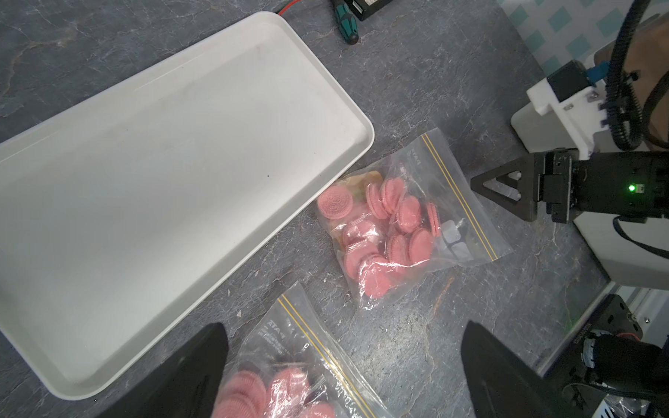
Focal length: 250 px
| the spot at pixel <130, 324> range from camera | 9.8 in |
| the spot at pixel <153, 161> range from camera | 11.0 in |
| the spot at pixel <442, 321> range from camera | 12.7 in |
| the spot at pixel <518, 309> range from camera | 13.8 in |
| the spot at pixel <311, 69> range from camera | 13.4 in |
